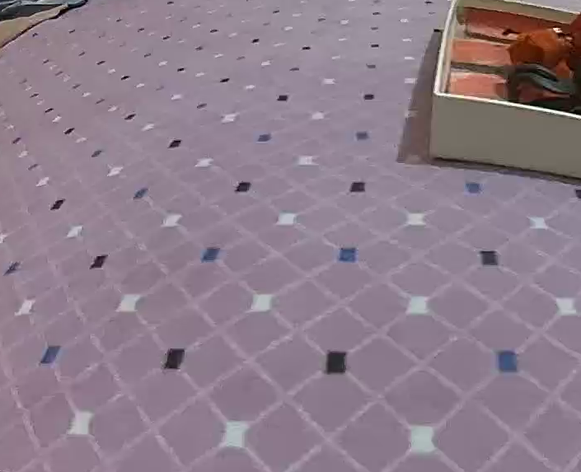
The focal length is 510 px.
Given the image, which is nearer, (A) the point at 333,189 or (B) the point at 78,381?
(B) the point at 78,381

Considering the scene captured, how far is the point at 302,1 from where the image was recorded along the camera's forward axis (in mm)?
554

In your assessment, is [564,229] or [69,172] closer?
[564,229]

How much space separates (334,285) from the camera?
0.181 m

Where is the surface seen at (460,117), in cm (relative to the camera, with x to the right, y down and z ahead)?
(7.5, -5.8, 22.4)

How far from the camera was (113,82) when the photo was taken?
412 mm

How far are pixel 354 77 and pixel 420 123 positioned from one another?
82 millimetres

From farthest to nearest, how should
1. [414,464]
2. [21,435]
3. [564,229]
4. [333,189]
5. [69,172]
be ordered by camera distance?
1. [69,172]
2. [333,189]
3. [564,229]
4. [21,435]
5. [414,464]

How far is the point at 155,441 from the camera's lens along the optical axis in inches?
5.47

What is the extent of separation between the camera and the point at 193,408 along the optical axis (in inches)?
5.77

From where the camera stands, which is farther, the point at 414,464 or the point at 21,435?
the point at 21,435

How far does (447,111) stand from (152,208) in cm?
14.3

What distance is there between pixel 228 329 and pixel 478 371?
0.274 ft

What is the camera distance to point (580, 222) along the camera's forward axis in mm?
195

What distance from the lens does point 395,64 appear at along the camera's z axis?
1.149ft

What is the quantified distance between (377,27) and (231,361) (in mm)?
365

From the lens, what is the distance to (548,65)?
0.271 m

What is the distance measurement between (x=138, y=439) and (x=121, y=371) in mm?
29

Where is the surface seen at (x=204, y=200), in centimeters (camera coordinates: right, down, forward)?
(-4.0, -1.7, 23.7)

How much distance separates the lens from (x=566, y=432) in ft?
0.397

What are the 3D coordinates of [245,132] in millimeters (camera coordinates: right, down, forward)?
(-27, -60, 289)

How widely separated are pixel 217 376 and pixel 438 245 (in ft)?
0.320

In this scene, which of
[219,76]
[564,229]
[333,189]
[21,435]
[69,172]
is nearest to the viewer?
[21,435]
